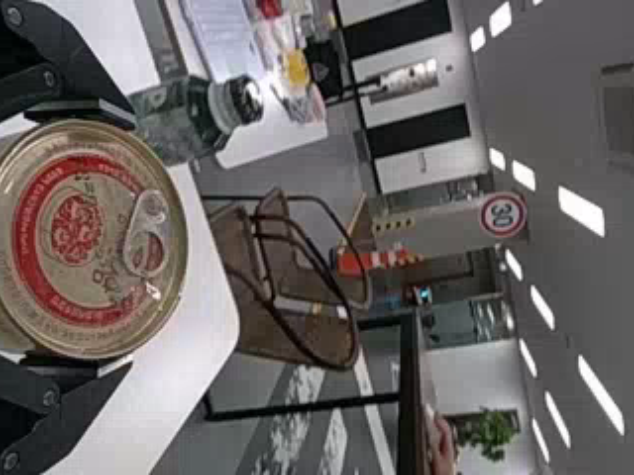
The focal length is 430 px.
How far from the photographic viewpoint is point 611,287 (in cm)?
427.3

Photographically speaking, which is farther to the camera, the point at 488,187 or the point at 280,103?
the point at 488,187

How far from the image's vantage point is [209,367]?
446 mm

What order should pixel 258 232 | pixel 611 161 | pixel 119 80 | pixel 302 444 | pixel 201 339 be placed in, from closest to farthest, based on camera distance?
pixel 119 80, pixel 201 339, pixel 258 232, pixel 302 444, pixel 611 161

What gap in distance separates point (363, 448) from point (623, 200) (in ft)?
10.608

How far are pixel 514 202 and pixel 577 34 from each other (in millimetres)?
1598

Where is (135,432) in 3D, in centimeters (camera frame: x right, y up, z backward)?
(-13.9, -15.0, -32.9)

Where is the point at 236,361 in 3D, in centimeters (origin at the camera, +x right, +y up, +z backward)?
(-40.3, -62.3, -216.3)

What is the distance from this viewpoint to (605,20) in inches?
131.60

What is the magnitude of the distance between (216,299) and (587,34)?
4.411 m

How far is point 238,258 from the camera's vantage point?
1481 millimetres

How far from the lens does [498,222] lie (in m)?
4.320

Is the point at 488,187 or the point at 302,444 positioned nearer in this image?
the point at 302,444

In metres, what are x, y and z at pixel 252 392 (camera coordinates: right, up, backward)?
(-0.336, -0.813, -2.246)

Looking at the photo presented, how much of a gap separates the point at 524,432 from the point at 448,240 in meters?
4.839

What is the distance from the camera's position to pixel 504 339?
29.149ft

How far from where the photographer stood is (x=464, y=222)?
6644 millimetres

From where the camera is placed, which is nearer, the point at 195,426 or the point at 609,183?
the point at 195,426

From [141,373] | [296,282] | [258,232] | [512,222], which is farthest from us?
[512,222]

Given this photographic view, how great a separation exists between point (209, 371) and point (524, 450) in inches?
398.45

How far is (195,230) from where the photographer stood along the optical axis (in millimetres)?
473

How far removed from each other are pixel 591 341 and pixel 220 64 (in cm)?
571.4

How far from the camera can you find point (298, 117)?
1.442 meters
